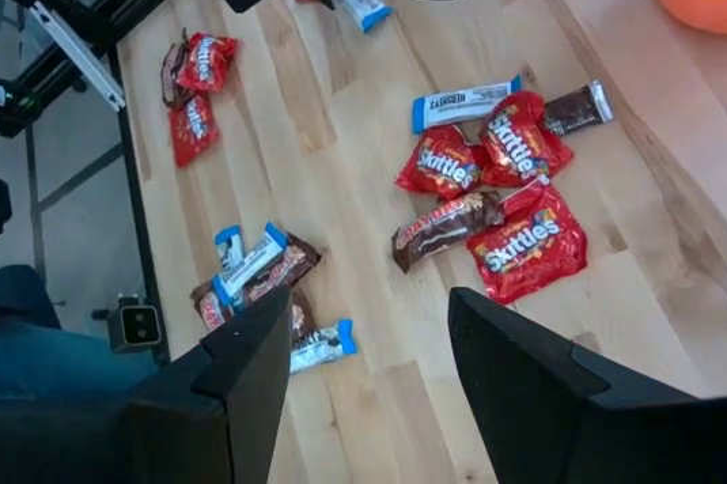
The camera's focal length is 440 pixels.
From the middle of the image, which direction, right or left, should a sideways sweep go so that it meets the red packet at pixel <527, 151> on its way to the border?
right
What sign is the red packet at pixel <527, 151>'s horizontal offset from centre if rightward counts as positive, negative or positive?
positive
